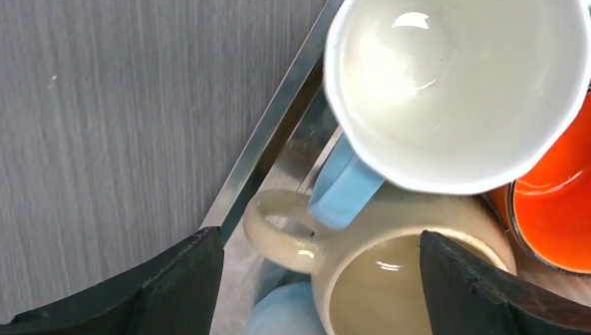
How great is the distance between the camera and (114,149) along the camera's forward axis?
275 mm

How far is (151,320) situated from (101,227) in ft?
0.735

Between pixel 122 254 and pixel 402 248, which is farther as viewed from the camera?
pixel 122 254

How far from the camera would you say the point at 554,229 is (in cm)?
20.5

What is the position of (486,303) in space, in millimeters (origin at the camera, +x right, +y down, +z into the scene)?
(40, 28, 85)

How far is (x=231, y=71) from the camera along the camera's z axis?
25.2 centimetres

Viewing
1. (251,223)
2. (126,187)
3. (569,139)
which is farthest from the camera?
(126,187)

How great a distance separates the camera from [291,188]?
26.9 cm

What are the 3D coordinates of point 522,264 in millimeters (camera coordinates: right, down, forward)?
(105, 45, 188)

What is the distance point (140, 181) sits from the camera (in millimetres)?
280

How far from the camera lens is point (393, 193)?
193 mm

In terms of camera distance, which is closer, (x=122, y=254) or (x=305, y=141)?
(x=305, y=141)

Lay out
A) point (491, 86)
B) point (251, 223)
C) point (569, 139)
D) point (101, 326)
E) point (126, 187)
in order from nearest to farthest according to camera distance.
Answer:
point (101, 326) < point (491, 86) < point (251, 223) < point (569, 139) < point (126, 187)

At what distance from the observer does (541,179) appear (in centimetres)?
24.0

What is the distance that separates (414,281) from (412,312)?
1.31 inches

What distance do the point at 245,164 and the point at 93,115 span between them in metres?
0.096

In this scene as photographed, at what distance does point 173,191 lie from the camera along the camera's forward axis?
11.01 inches

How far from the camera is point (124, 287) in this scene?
9.4 centimetres

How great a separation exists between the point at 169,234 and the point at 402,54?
186mm

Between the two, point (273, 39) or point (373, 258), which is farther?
point (373, 258)

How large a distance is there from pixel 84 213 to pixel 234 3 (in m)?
0.168

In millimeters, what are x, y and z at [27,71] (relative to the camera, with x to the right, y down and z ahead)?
(-156, -56, 265)

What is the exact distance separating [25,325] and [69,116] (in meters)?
0.230
